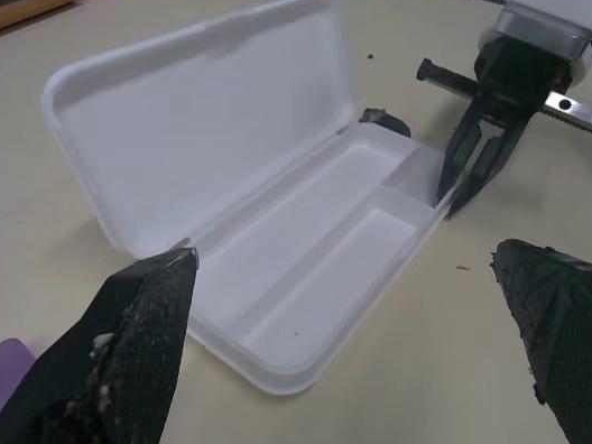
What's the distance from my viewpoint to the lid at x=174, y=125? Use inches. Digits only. 8.2
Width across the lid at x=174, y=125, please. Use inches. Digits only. 3.7
